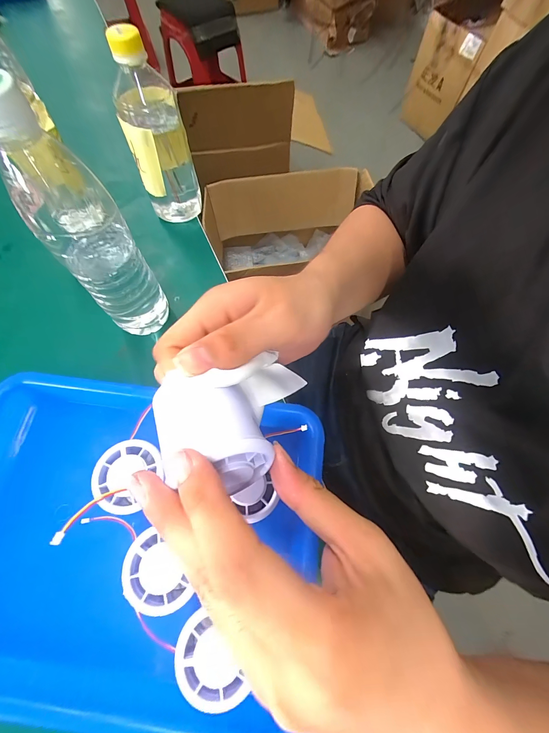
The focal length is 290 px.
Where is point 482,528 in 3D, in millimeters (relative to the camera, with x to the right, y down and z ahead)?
(171, 133, 238)

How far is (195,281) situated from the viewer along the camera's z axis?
37.9 cm

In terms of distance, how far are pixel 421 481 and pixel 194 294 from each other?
332 mm

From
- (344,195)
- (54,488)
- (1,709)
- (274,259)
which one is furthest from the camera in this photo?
(274,259)

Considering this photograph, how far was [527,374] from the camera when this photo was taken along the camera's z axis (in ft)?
0.664

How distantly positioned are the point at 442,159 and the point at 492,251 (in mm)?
93

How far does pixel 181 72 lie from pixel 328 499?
223.0 cm

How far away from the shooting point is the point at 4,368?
31.8 centimetres

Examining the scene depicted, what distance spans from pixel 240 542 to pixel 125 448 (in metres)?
0.185

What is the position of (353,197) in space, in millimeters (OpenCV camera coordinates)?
(272, -582, 1002)

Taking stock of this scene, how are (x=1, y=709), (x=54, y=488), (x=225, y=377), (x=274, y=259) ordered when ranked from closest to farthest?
(x=225, y=377)
(x=1, y=709)
(x=54, y=488)
(x=274, y=259)

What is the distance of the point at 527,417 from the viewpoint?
20.6 centimetres

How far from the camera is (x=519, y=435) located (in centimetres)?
21.2

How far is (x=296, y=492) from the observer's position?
0.487 ft

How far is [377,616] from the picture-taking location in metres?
0.110

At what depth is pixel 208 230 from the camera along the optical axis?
38.14 inches

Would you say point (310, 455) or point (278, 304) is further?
point (310, 455)

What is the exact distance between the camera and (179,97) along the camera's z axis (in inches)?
30.64

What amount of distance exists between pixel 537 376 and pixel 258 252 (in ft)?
3.535

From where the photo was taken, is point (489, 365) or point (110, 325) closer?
point (489, 365)

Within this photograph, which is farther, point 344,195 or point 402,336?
point 344,195

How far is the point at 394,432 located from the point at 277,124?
1.078 metres

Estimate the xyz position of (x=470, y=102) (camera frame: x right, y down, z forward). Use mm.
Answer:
(150, -202, 222)
